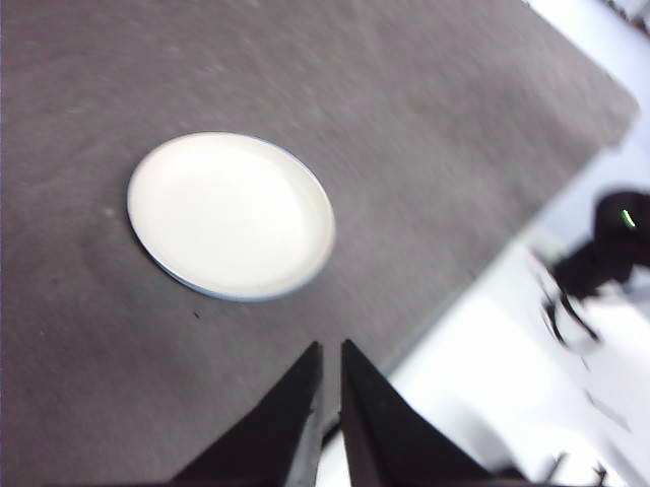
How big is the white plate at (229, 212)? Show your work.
Physical size ≈ 21.0 cm
Opposite edges: (129, 216), (333, 216)
Size in pixels = 333 - 129 = 204 px
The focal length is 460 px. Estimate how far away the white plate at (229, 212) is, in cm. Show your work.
Distance = focal length × physical size / size in pixels = 460 × 21.0 / 204 = 47.4 cm
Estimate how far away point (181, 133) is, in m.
0.531
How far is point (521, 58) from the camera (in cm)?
83.3
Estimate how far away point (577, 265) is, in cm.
55.0
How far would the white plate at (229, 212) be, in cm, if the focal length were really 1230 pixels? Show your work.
Distance = focal length × physical size / size in pixels = 1230 × 21.0 / 204 = 126.6 cm
